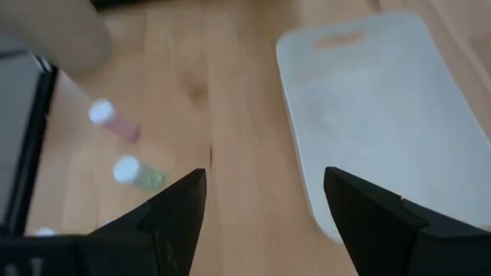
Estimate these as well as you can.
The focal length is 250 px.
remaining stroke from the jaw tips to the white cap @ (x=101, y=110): 6.1 in
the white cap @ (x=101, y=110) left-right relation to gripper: left
